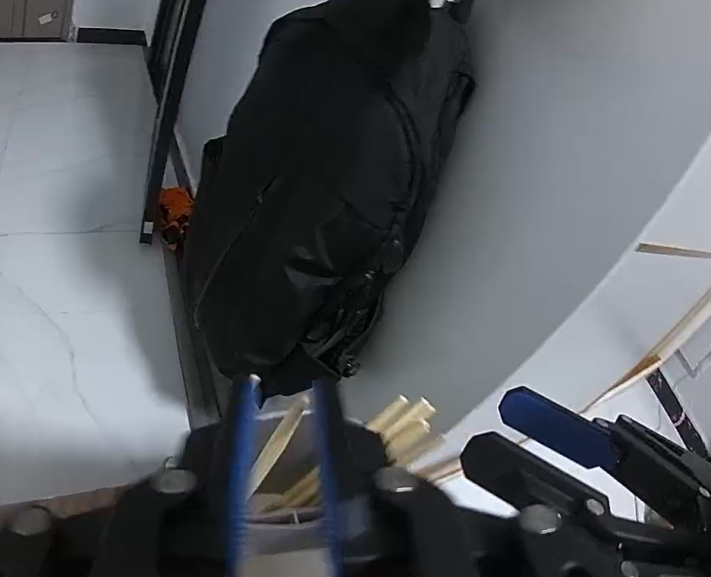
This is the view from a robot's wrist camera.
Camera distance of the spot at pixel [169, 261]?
1028 mm
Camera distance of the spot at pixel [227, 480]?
85 mm
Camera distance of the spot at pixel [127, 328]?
860 mm
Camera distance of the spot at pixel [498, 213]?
398 mm
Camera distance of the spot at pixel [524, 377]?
421 mm
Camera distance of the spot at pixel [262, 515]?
196 mm
